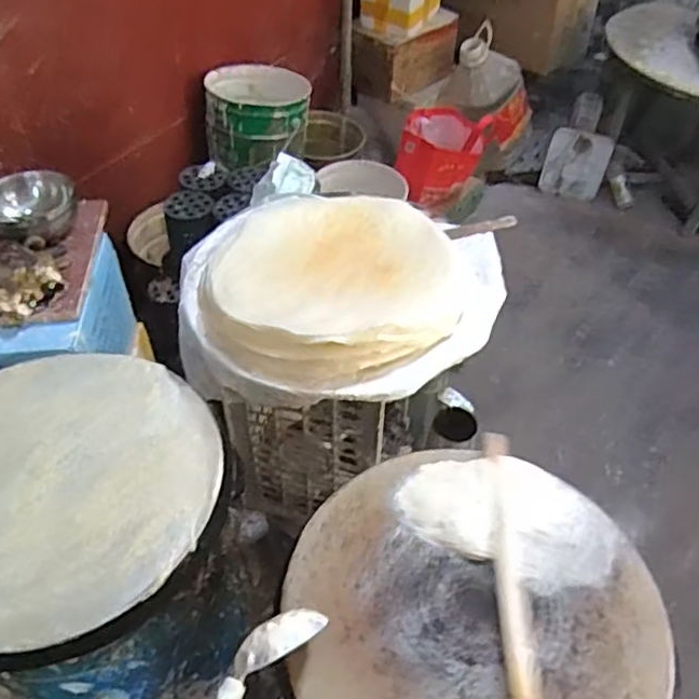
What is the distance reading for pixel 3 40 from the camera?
146.1cm

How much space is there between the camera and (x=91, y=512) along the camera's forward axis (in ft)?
2.41

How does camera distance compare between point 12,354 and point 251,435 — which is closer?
point 12,354

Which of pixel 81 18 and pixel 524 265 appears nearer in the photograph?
pixel 81 18

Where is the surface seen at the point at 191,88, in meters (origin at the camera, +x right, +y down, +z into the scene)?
(-0.465, -0.763, 2.000)

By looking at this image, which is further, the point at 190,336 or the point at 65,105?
the point at 65,105

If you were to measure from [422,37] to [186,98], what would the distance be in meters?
1.00

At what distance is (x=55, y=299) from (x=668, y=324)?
79.25 inches

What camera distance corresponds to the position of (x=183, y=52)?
1.92 m

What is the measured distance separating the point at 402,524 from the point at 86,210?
0.80 metres

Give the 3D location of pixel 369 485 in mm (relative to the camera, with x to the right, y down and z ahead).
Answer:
(23, 159, 770)

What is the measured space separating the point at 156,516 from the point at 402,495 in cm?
27.4

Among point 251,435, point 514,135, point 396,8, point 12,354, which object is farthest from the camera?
point 514,135

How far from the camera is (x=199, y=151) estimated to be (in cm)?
209.9

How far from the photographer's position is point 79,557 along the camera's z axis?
0.70 meters

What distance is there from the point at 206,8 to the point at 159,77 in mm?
269

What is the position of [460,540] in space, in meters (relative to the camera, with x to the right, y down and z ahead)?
(0.118, 0.205, 0.709)

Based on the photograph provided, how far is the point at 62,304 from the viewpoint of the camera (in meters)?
1.02

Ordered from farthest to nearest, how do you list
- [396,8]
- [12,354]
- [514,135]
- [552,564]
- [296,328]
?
[514,135], [396,8], [12,354], [296,328], [552,564]

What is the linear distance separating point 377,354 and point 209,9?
1522 millimetres

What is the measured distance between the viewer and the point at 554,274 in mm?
2471

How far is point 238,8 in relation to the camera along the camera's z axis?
210.8cm

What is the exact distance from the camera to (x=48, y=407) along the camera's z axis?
83.1cm
